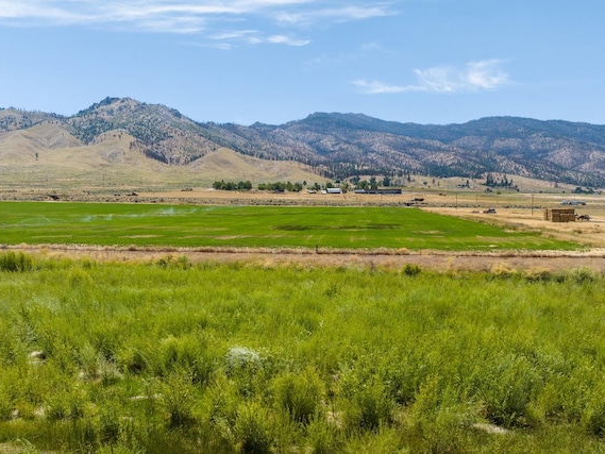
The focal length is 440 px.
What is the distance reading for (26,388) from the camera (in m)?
8.00

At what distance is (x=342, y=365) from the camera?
898cm

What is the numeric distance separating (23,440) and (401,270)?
81.4 ft

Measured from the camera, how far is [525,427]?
24.7 feet

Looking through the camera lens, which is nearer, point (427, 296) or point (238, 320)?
point (238, 320)

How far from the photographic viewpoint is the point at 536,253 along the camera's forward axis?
45044 mm

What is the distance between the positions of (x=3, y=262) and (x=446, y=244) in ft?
144

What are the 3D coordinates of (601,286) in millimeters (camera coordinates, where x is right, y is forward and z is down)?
(14808, 21682, 2956)

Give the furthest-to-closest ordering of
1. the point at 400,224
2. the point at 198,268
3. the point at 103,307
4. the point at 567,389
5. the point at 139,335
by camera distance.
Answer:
the point at 400,224, the point at 198,268, the point at 103,307, the point at 139,335, the point at 567,389

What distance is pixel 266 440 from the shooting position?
668 cm

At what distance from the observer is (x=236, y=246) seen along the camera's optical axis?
47498 mm

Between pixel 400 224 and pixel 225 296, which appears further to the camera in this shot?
pixel 400 224

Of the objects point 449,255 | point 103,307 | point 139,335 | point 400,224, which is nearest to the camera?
point 139,335

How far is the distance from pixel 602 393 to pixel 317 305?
7875mm

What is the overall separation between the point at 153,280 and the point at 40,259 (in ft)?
39.1

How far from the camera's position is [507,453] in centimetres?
650

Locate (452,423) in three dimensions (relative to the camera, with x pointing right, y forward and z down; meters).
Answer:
(2.36, 6.92, 3.09)

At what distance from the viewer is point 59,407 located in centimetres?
746

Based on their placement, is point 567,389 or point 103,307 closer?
point 567,389

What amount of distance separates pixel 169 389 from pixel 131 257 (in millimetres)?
30761

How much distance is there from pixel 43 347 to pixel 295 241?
41880mm

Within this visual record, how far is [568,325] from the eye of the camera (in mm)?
12062

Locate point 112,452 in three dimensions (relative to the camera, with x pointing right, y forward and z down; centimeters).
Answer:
(-263, 618, 312)
